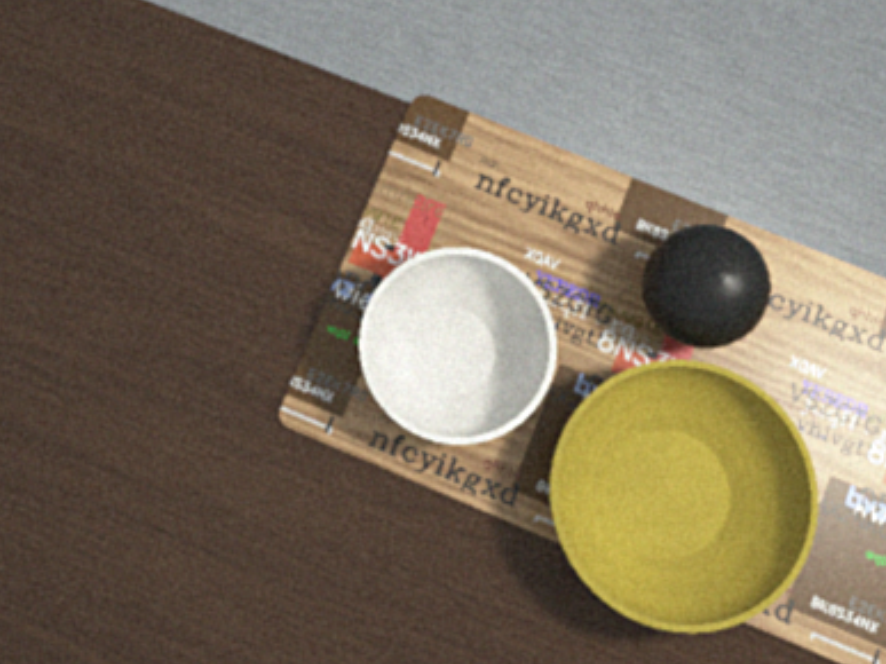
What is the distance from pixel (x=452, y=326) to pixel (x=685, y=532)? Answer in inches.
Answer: ~6.6 inches
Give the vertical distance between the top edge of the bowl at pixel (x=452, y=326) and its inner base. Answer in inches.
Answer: ~1.4 inches
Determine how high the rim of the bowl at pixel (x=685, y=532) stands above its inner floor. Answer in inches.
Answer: ~1.4 inches
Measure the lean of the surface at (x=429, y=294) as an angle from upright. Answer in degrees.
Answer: ~53 degrees
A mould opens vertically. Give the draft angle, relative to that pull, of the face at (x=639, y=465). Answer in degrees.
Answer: ~90 degrees
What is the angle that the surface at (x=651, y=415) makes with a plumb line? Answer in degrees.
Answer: ~58 degrees
